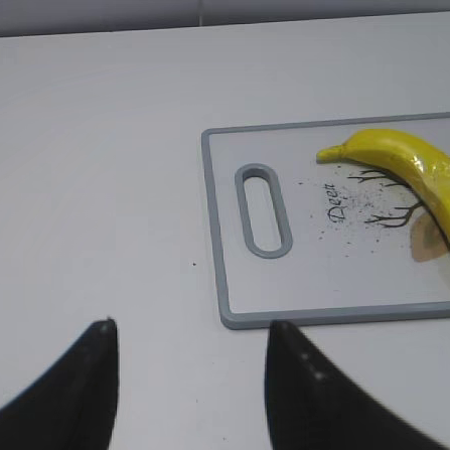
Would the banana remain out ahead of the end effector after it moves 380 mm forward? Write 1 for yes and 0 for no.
0
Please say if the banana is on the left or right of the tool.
right
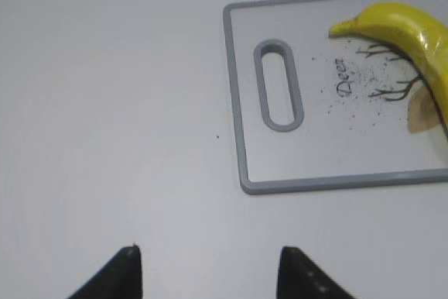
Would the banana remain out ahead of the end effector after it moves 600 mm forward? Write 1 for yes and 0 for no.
0
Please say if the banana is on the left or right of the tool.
right
